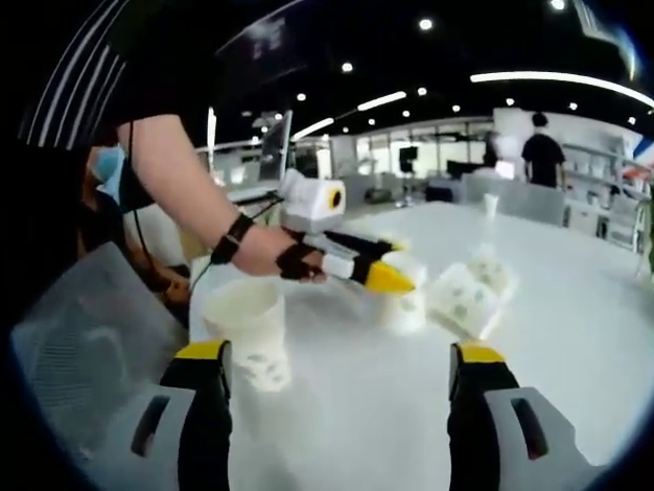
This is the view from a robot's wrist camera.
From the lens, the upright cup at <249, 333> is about 5.6 inches away.
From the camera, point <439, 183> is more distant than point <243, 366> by 148.0 inches.
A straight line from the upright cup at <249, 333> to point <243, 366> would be 1.7 inches long.
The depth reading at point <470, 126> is 155.1 inches.
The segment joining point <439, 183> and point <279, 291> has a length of 179.7 inches.
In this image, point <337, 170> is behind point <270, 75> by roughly 191.4 inches.
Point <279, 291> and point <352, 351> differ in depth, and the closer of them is point <279, 291>.
